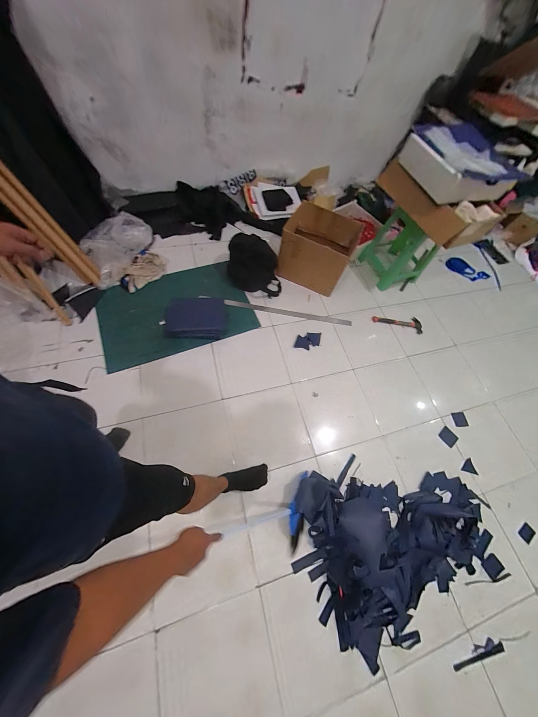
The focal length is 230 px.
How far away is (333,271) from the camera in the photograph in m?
1.422

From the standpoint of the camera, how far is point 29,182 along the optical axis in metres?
1.283

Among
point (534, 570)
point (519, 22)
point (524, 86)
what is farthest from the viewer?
point (524, 86)

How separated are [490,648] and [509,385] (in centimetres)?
172.4

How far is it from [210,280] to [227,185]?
0.801 metres

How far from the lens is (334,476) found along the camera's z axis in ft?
3.654

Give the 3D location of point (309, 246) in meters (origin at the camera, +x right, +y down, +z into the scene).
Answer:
(0.238, -0.651, 1.335)

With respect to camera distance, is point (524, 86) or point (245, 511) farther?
point (524, 86)

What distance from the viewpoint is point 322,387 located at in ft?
4.361

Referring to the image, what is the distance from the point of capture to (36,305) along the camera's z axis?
4.084 feet

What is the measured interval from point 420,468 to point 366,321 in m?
0.903

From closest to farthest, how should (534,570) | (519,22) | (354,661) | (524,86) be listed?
(354,661)
(534,570)
(519,22)
(524,86)

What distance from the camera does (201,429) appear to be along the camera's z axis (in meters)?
1.195

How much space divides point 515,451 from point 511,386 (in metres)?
0.927

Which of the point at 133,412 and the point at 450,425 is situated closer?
the point at 133,412

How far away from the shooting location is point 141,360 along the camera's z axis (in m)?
1.291

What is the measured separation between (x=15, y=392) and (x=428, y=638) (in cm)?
158.6

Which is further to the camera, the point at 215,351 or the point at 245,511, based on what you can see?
the point at 215,351

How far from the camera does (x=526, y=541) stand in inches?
42.24

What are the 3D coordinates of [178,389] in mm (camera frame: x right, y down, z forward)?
(-498, 168, 1253)

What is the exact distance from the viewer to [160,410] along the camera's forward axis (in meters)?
1.191

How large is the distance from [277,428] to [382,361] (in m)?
0.783

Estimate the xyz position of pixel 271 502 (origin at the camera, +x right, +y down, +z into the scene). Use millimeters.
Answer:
(12, 662, 1054)
